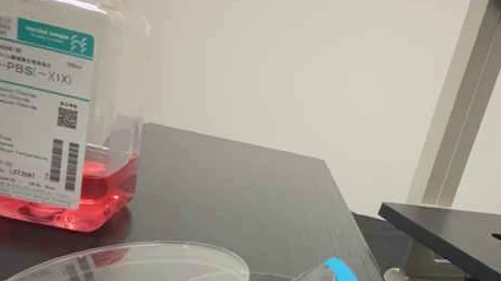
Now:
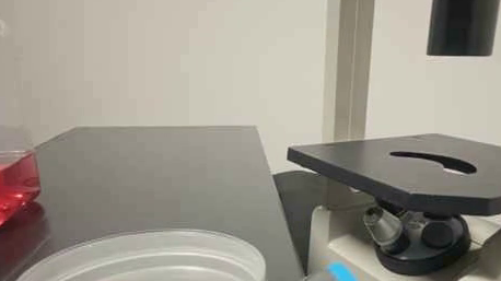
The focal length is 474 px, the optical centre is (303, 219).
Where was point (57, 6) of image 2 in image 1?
[152, 1]
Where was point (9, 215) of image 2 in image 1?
[107, 218]
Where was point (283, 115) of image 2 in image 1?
[342, 153]
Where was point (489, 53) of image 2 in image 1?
out of view
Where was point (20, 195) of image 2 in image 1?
[116, 197]
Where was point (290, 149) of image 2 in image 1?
[384, 204]
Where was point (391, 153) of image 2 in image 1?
[493, 235]
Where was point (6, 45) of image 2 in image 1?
[146, 45]
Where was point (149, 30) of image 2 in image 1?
[233, 43]
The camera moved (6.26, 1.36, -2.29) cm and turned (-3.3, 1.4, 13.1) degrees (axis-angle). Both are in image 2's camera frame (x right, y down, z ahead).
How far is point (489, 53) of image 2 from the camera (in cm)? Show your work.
Same point in image 1: out of view, so can't triangulate
Depth ~ 34.5 cm
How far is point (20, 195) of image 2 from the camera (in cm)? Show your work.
Same point in image 1: (116, 197)
Lens distortion: small
With the camera's turn undone = (116, 197) rotated by (3.3, -1.4, -13.1) degrees = (99, 214)
Shift in x = 99 - 20 = 79 px
Pixels from centre = 99 - 303 = -204 px
Depth = (focal length * move right - pixels from centre * move ahead) / shift = (474 * 6.26 - (-204) * (-2.29)) / 79 = (2967.24 - 467.16) / 79 = 2500.08 / 79 = 31.6 cm
